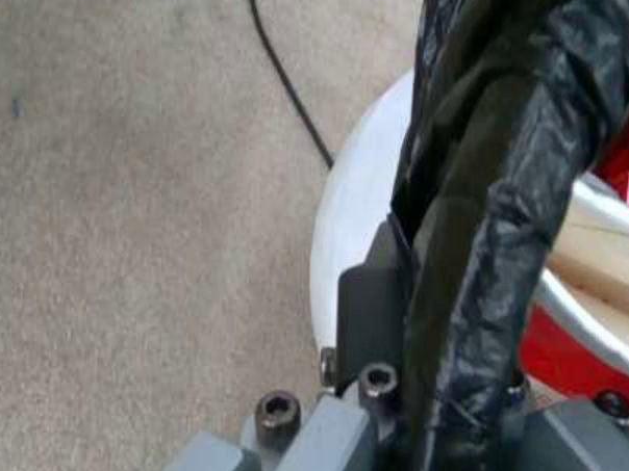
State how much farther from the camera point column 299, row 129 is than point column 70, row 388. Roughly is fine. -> 158 mm
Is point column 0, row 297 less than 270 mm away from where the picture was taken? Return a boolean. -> false
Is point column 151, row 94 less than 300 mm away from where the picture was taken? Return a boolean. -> false
